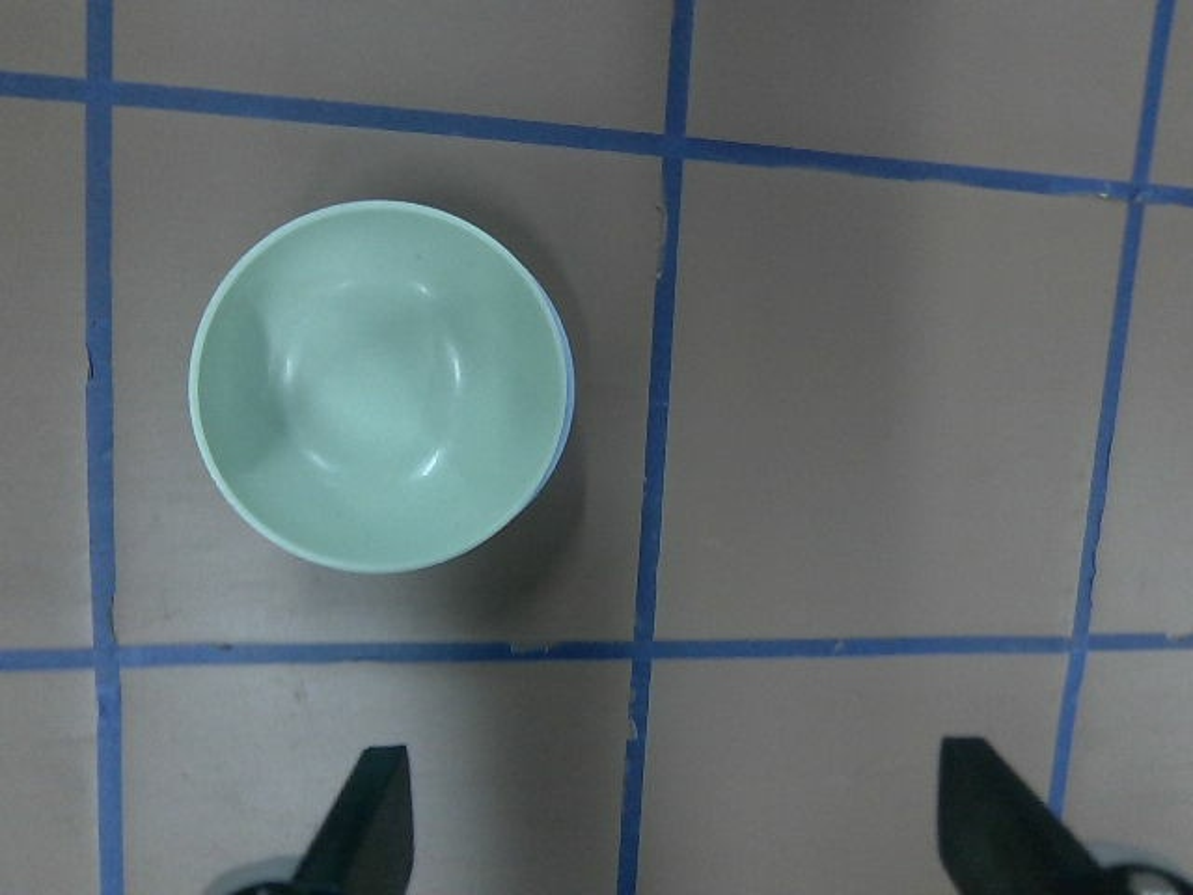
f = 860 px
need width of the green bowl
Round it. Don't use digits.
Fourteen centimetres

